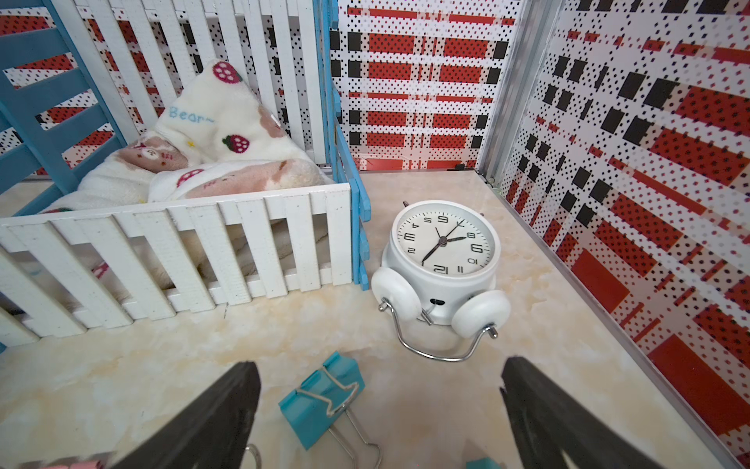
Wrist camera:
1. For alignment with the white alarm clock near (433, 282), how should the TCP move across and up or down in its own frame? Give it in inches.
right 1.8 in, down 1.7 in
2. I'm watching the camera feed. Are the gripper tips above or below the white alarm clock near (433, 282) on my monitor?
below
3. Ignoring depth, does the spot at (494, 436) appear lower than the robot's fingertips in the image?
yes
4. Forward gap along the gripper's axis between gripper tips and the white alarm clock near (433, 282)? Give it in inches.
4.4 in
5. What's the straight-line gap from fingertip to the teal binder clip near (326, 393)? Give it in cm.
9.6 cm
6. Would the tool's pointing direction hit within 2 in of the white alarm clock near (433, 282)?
no
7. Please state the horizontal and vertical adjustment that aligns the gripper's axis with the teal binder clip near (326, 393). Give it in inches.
left 1.3 in, down 3.0 in
